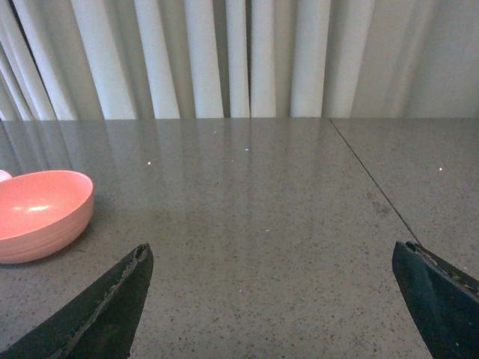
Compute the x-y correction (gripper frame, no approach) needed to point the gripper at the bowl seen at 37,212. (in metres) 0.264 metres to the left, then 0.149 metres down.
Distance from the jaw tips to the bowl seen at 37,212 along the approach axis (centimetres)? 22.7 centimetres.
